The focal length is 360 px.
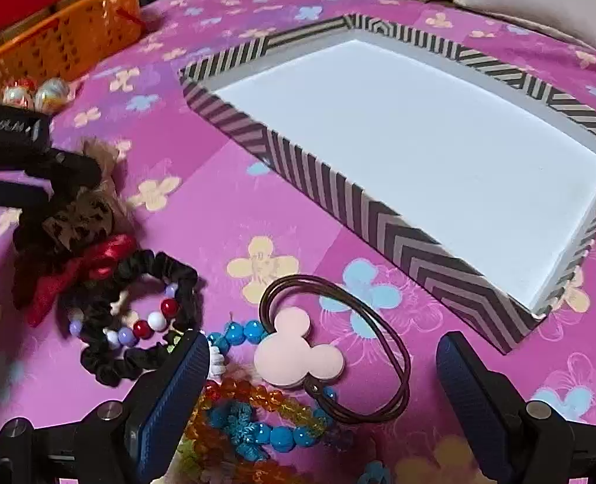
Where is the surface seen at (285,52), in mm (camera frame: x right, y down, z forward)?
(-15, -199, 341)

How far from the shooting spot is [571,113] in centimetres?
22.7

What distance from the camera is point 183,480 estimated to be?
0.12m

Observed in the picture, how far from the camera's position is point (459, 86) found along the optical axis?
296mm

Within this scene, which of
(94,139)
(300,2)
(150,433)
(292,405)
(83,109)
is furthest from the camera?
(300,2)

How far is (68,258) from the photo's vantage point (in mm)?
166

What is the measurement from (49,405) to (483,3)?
3.141 feet

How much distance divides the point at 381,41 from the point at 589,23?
613 mm

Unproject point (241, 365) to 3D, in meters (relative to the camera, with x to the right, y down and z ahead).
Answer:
(-0.025, 0.055, 0.153)

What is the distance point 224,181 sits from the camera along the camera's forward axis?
0.24m

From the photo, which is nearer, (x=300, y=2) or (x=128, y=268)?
(x=128, y=268)

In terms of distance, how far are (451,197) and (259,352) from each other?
146mm

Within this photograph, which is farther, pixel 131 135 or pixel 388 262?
pixel 131 135

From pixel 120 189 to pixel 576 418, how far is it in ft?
1.03

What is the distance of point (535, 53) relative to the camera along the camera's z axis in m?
0.34

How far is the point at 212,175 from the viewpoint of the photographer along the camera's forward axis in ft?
0.79

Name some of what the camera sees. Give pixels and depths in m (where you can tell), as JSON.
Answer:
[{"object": "striped box", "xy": [314, 179], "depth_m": 0.192}, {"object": "pink mouse-head hair tie", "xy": [300, 354]}, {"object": "red satin bow", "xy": [81, 272], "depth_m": 0.167}]

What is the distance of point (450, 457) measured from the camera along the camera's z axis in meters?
0.12
